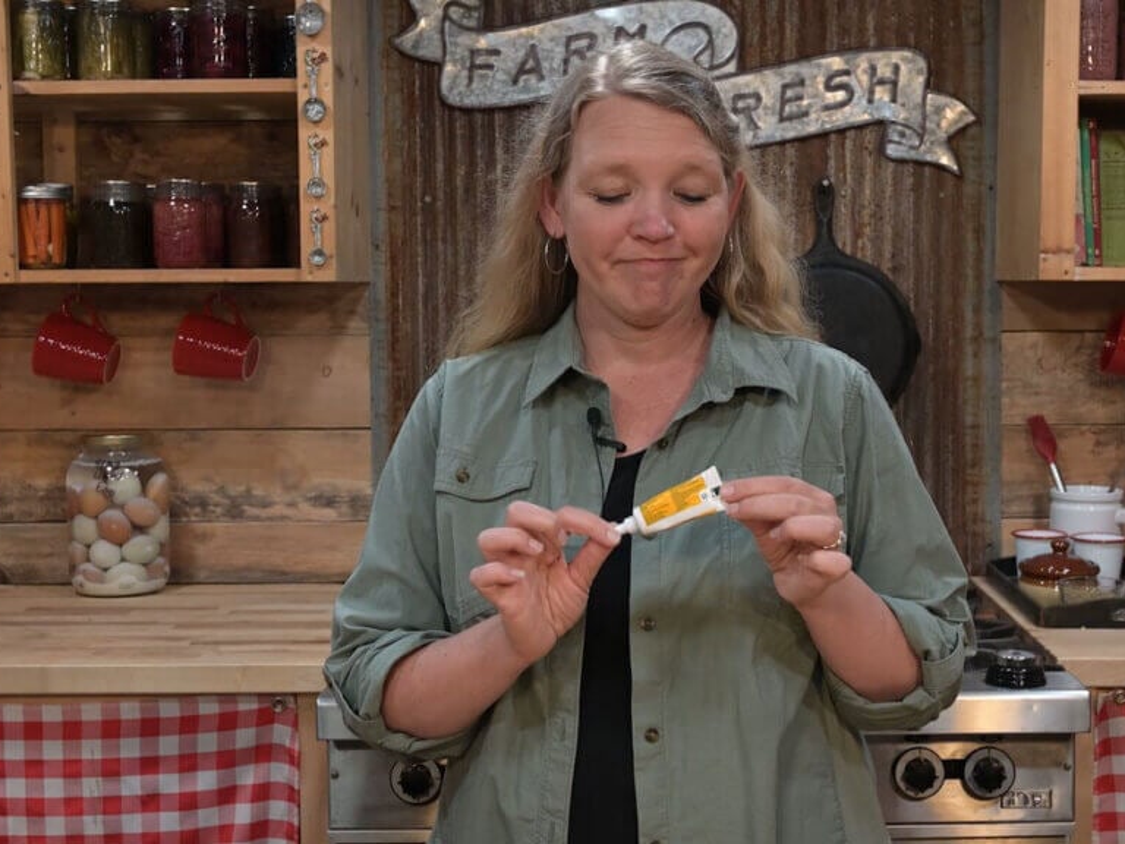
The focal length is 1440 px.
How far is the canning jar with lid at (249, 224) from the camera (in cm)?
223.8
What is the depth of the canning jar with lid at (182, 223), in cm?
220.9
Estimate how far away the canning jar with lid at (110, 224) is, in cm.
223.4
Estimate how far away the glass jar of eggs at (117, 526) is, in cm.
237.3
